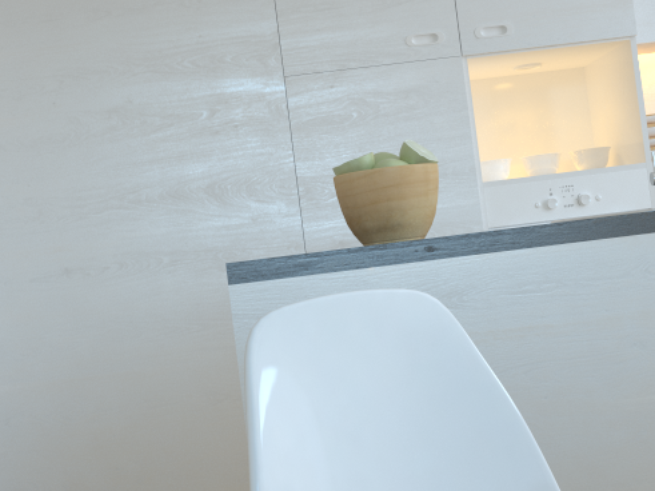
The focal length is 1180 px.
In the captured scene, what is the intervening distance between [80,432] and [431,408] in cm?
279

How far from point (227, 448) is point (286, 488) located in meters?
2.81

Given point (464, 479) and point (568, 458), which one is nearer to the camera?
point (464, 479)

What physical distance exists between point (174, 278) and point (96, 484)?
0.72m

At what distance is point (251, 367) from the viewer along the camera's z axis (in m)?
1.17

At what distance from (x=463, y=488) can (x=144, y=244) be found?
2.75 m

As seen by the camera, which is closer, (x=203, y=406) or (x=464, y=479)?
(x=464, y=479)

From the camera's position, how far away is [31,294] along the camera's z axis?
3.87 metres

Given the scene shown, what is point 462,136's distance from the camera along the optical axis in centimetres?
397

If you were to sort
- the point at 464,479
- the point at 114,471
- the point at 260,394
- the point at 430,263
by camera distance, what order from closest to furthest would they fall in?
the point at 260,394 → the point at 464,479 → the point at 430,263 → the point at 114,471

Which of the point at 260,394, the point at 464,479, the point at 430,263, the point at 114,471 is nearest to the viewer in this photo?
the point at 260,394

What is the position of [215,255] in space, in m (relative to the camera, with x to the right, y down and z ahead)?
(-0.37, 0.03, 3.91)

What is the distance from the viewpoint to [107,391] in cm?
388

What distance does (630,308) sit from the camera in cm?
216

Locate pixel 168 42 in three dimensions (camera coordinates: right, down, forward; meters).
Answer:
(-0.53, -0.68, 3.91)

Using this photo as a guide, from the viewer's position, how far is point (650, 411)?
7.09ft

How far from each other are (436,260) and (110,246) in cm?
197

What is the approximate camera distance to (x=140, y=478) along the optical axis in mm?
3881

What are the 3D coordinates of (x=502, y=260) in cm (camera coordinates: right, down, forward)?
(32, 3, 215)

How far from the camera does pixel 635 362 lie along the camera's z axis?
2.16 m

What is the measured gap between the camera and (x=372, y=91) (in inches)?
155

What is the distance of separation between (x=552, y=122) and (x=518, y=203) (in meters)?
0.71

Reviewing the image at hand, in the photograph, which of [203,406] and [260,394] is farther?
[203,406]
